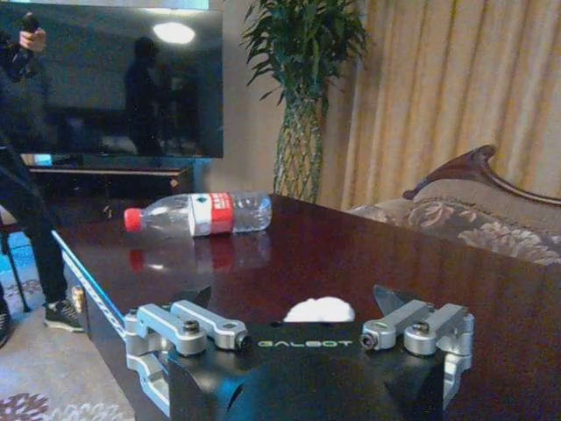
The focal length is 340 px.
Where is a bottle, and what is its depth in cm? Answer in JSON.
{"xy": [197, 214], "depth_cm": 48.2}
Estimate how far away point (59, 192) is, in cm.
234.4
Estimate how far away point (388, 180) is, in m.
2.459
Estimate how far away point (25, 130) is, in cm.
223.9
